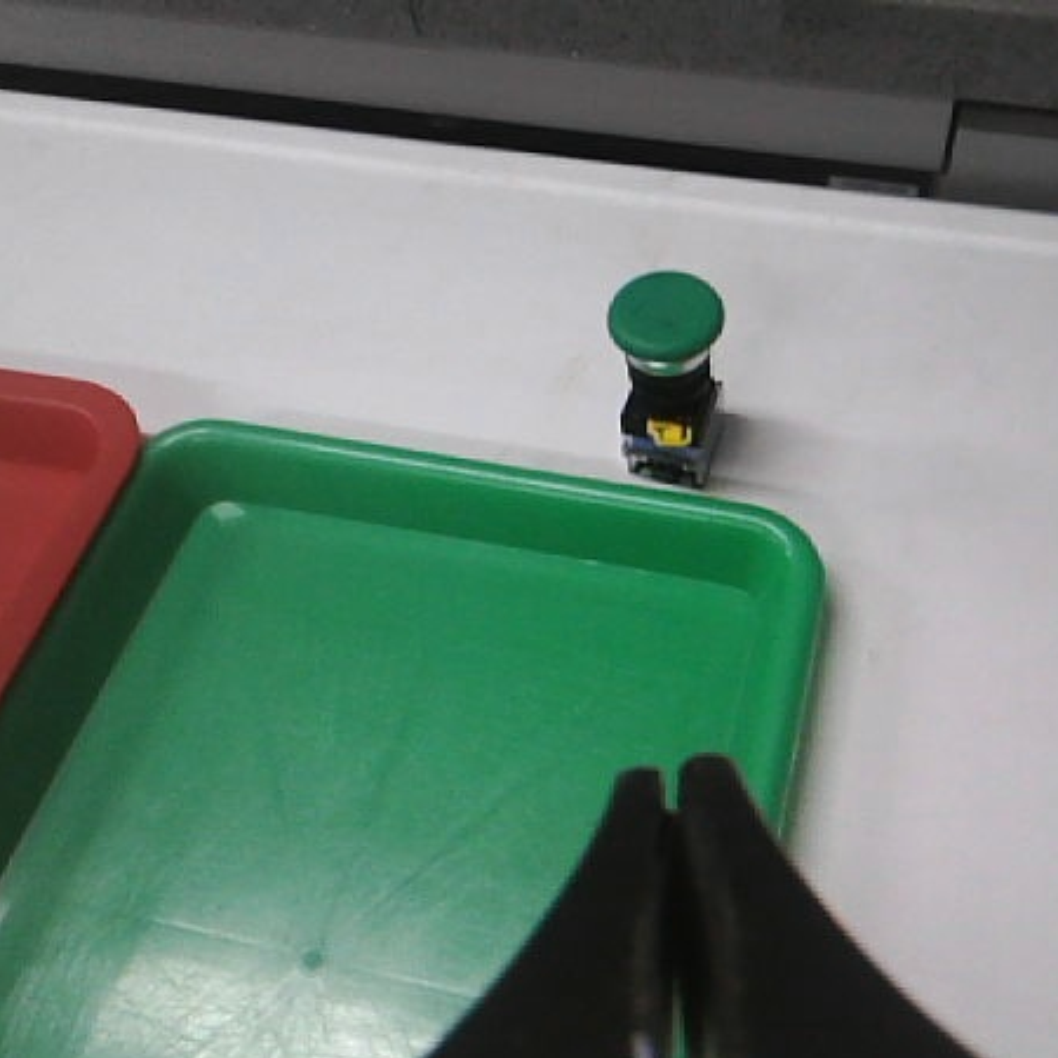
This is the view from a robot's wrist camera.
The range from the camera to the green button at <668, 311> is 37.3 cm.
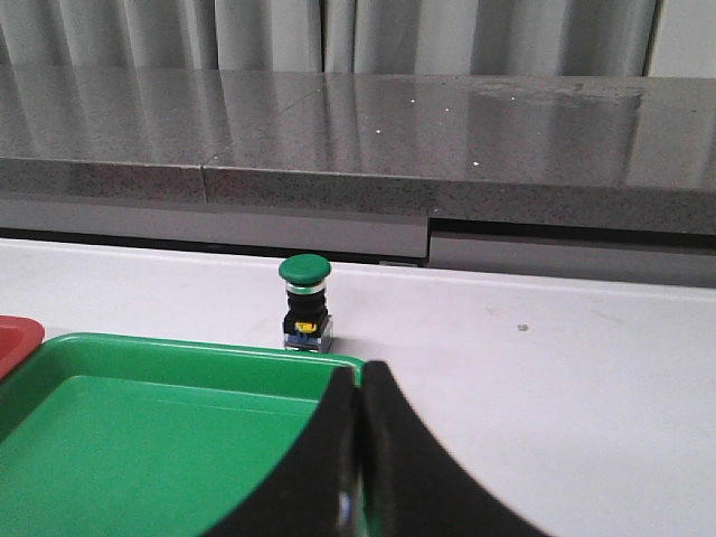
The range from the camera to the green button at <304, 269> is 39.6 cm.
